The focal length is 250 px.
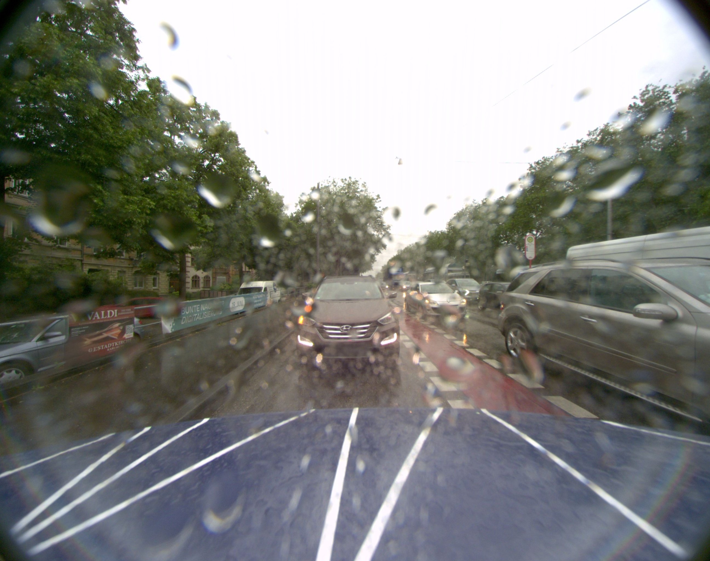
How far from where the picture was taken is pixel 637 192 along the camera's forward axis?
3201 centimetres

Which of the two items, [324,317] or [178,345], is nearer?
[324,317]

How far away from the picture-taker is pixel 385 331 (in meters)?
4.20

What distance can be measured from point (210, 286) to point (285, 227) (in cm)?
2152

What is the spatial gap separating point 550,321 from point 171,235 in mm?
13450

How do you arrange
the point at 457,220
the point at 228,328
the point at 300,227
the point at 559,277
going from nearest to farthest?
the point at 559,277 → the point at 228,328 → the point at 300,227 → the point at 457,220

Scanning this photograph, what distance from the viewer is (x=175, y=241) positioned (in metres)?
13.1

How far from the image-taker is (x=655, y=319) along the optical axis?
7.92ft

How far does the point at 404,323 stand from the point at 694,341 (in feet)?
24.5

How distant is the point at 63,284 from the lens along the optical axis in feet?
54.6

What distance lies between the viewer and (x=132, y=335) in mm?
5105

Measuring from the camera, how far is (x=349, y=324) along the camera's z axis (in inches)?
158

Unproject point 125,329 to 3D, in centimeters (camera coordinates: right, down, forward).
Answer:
(-458, 91, 493)

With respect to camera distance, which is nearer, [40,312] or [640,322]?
[640,322]

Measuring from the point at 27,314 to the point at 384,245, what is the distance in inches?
1697

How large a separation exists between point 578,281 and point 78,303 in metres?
26.5

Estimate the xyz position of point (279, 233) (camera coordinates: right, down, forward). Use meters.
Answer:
(-9.20, -5.93, 29.71)

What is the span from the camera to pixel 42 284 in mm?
15257

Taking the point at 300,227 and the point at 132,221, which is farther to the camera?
the point at 300,227

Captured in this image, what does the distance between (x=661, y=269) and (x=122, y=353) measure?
10758 mm

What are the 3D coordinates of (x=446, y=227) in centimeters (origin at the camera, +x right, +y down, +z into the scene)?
(2730, -1696, 7568)

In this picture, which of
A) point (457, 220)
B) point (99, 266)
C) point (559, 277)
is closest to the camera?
point (559, 277)

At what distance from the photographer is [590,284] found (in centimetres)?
320
